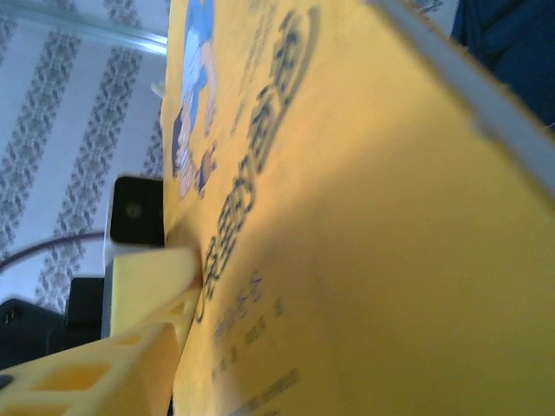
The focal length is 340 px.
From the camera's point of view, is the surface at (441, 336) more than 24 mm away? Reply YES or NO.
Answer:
YES
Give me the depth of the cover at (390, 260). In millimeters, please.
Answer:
approx. 46 mm
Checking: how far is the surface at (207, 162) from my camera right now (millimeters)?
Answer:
approx. 117 mm
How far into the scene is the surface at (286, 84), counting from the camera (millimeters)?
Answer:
approx. 71 mm
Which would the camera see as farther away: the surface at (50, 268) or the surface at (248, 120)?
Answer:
the surface at (50, 268)
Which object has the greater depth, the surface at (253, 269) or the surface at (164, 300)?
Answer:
the surface at (164, 300)
